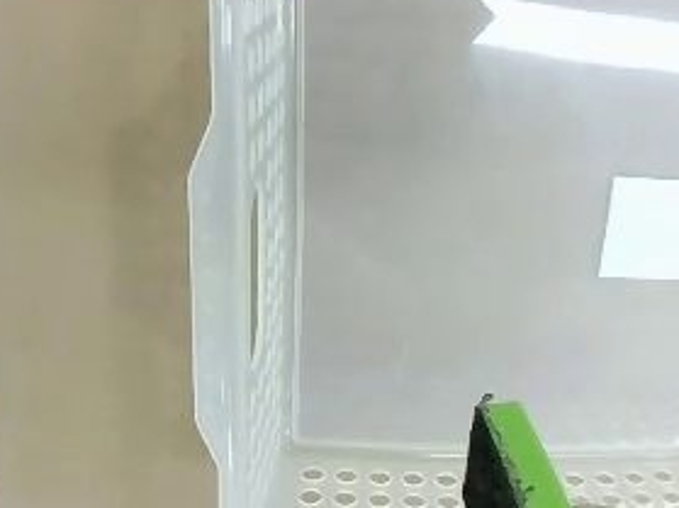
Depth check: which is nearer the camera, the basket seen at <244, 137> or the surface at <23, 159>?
the basket seen at <244, 137>
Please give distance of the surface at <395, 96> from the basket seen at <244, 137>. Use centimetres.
7.8 cm
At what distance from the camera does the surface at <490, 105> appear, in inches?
10.7 in
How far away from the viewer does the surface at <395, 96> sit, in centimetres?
27.2 cm
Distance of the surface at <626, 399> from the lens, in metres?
0.313 m
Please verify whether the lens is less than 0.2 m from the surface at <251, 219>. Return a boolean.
false
